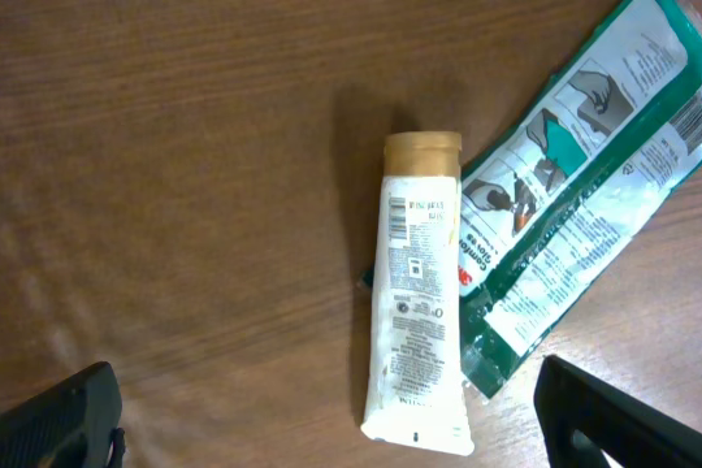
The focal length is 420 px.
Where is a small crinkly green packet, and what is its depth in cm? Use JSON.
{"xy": [636, 115], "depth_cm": 30.3}
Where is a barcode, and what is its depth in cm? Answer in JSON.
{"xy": [690, 121], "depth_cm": 30.9}
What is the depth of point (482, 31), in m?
0.295
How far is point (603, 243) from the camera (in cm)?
31.1
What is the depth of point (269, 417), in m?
0.297
